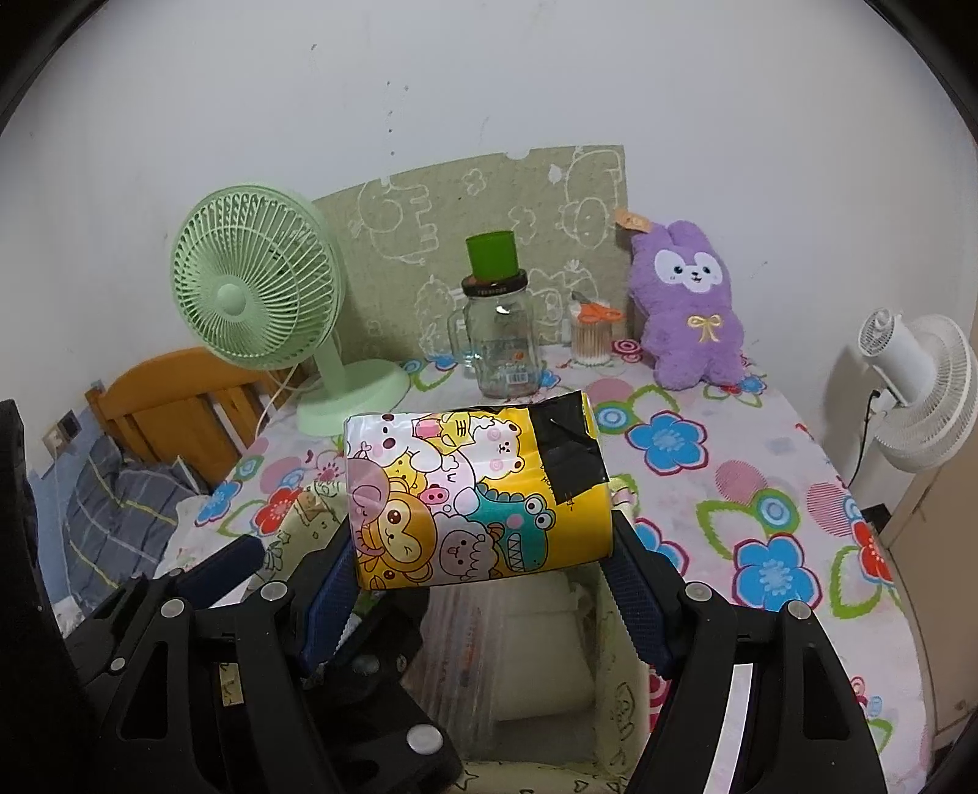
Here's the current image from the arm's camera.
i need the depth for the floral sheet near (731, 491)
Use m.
0.269
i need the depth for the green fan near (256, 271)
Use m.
0.286
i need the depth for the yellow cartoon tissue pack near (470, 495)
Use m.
0.099
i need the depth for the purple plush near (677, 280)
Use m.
0.375
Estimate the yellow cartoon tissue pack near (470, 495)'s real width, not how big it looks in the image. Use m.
0.048
